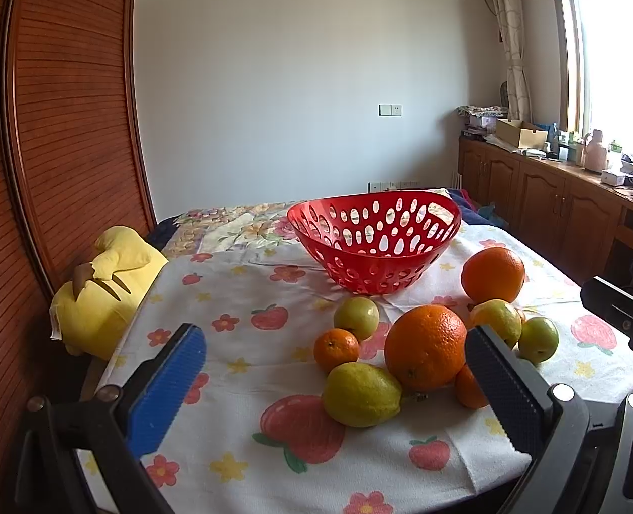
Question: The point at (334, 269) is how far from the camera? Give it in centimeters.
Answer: Maybe 38.8cm.

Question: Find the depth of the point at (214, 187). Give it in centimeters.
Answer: Approximately 219.6cm.

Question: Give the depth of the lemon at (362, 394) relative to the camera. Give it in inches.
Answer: 8.8in, roughly.

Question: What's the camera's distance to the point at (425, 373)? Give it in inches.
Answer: Roughly 9.1in.

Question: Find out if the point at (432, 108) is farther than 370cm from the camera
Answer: no

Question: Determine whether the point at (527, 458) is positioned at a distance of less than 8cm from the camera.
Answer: no

